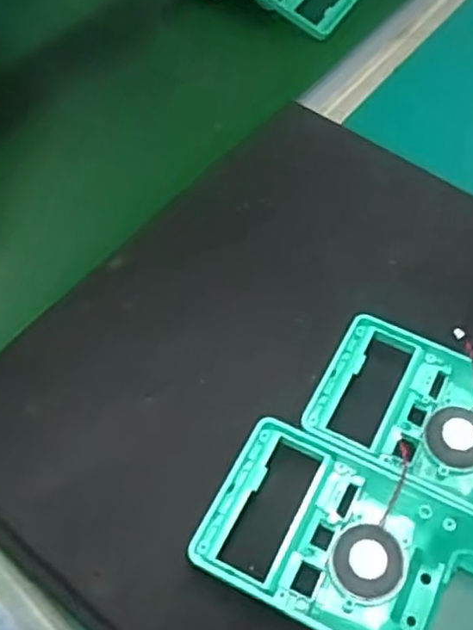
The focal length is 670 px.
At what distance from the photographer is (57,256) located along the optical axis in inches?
21.72

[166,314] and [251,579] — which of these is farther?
[166,314]

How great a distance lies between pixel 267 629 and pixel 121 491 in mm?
101

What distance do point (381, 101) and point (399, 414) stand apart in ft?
1.038

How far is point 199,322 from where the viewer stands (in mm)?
414

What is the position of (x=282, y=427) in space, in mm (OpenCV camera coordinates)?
(24, 58, 348)

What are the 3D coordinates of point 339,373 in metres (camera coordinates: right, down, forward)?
(0.058, 0.033, 0.369)

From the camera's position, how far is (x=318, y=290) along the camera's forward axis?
42.9 cm

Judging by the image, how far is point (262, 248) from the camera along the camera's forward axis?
0.446m

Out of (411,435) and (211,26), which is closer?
(411,435)

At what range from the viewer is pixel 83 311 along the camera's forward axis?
1.358 feet

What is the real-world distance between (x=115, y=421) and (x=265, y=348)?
9.4 centimetres

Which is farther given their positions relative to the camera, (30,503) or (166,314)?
(166,314)

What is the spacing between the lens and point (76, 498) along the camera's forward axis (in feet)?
1.174

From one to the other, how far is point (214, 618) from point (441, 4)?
0.572 metres

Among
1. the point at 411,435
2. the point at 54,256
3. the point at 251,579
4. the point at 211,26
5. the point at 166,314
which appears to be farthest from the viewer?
the point at 211,26

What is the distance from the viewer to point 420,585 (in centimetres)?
34.0

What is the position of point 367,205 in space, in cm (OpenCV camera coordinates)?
(9.2, -7.7, 46.0)

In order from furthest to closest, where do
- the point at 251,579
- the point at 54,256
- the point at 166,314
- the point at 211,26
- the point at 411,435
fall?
the point at 211,26 > the point at 54,256 > the point at 166,314 > the point at 411,435 > the point at 251,579

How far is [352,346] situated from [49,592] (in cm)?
20.1

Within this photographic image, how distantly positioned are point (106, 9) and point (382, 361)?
0.464 metres

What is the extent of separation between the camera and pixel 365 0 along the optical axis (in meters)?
0.628

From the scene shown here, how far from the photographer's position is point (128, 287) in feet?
1.395
